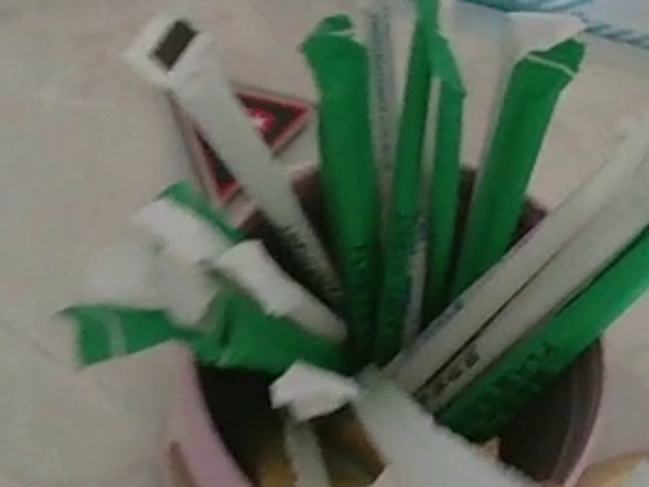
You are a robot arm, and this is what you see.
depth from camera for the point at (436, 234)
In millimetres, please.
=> It's 245 millimetres away.
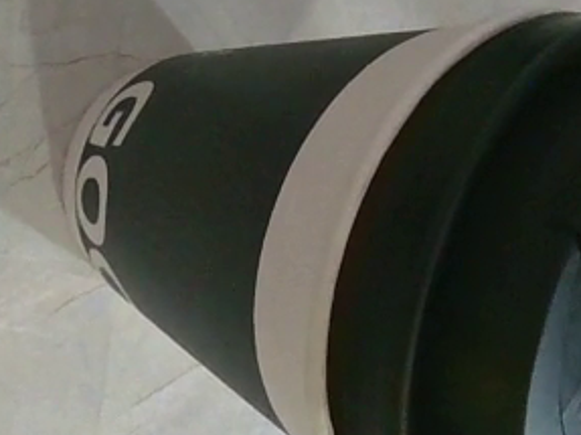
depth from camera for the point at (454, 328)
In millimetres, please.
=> It's 96 millimetres away.
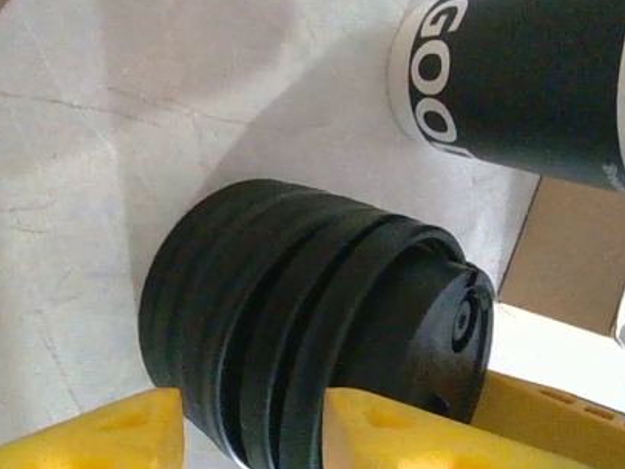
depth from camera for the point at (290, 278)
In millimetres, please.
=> It's 157 millimetres away.
